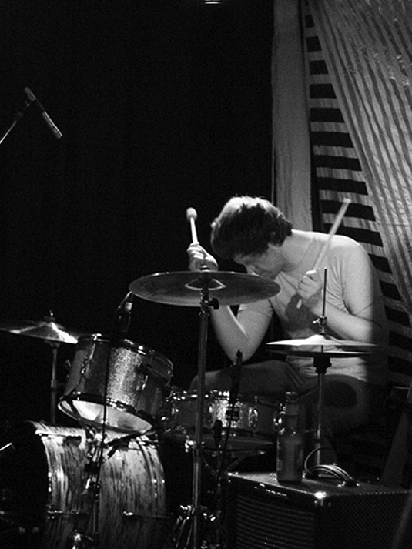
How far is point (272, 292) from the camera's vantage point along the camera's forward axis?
6.75m

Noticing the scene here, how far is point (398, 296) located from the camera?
8145 mm

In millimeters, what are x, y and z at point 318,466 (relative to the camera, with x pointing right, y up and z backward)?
(352, -602, -5385)

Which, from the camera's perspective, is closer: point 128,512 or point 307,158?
point 128,512

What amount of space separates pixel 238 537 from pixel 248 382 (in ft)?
8.44

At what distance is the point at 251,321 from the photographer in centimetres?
832

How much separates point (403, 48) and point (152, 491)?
8.00 ft

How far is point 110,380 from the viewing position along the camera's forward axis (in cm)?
681

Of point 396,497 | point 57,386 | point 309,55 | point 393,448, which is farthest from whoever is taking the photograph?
point 309,55

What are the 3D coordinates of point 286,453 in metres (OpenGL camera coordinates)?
(0.24, -0.54, -5.15)

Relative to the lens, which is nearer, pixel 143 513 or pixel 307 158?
pixel 143 513

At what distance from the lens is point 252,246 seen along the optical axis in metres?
7.58

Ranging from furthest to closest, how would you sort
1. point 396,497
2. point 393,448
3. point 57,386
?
point 57,386 → point 393,448 → point 396,497

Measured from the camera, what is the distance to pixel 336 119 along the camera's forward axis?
29.0 ft

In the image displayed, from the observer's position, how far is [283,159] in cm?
931

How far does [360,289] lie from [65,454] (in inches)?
58.9

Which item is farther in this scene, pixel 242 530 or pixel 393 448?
pixel 393 448

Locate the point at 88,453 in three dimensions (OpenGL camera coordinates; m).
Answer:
(-0.49, -0.74, -7.13)

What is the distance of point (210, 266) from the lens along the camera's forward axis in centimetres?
716

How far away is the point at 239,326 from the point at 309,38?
1.86 m

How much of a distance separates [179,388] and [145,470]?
49 cm

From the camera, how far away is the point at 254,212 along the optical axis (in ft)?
24.9

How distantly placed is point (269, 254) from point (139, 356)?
108cm
